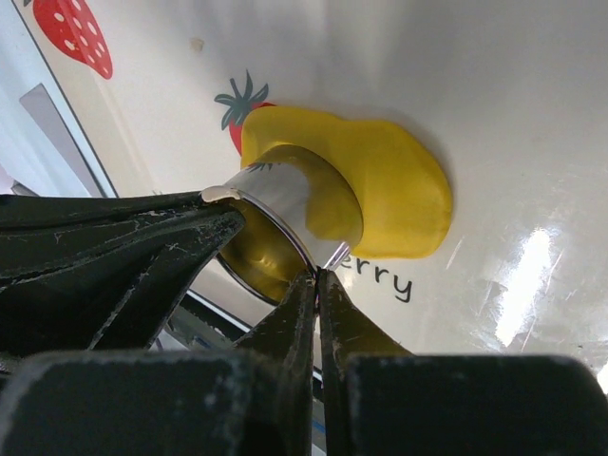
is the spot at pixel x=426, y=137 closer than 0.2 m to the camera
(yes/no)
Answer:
yes
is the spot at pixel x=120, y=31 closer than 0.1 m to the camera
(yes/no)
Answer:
no
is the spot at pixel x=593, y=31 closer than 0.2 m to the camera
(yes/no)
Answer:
yes
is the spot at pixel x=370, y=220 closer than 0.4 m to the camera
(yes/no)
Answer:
yes
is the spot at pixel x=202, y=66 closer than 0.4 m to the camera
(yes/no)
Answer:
yes
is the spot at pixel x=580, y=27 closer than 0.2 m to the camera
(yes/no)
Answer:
yes
